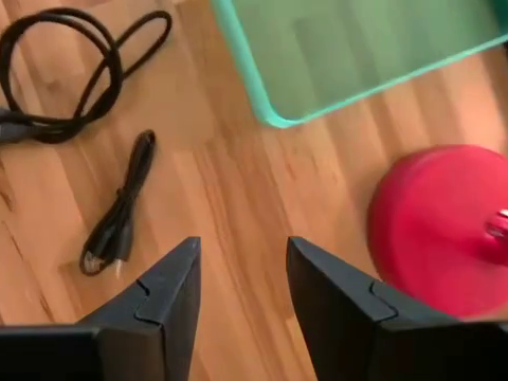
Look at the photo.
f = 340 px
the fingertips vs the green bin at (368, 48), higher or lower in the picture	Lower.
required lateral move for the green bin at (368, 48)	Right.
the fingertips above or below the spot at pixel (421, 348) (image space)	Above.
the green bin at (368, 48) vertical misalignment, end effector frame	6.9 cm up.
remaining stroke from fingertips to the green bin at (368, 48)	23.8 cm.
